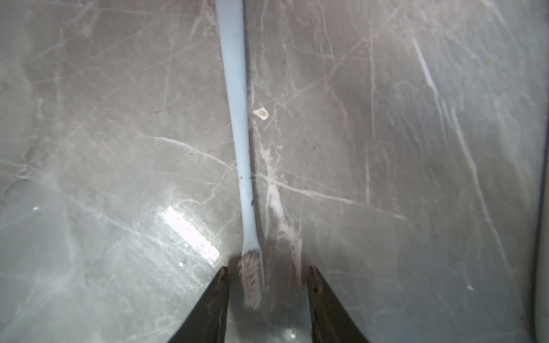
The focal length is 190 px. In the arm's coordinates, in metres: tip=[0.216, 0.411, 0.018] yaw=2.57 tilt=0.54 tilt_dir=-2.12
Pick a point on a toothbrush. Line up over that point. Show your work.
Toothbrush: at (227, 39)
Where the gripper would land: (269, 273)
Gap right in the image ≈ -0.024 m
Gap up in the image ≈ 0.115 m
Image right, in the arm's axes = (cos(yaw), sin(yaw)) = (cos(2.57), sin(2.57)) = (-0.841, 0.541)
Image up, in the arm's axes = (-sin(yaw), cos(yaw)) = (-0.541, -0.841)
Move = gap right · image right + gap up · image up = -0.024 · (-0.841, 0.541) + 0.115 · (-0.541, -0.841) = (-0.042, -0.110) m
Goal = tip + move = (0.216, 0.411) + (-0.042, -0.110) = (0.174, 0.301) m
Distance to move = √((-0.042)² + (-0.110)²) = 0.118 m
Lined up before the move (within 0.02 m)? 0.118 ≥ 0.02, so no
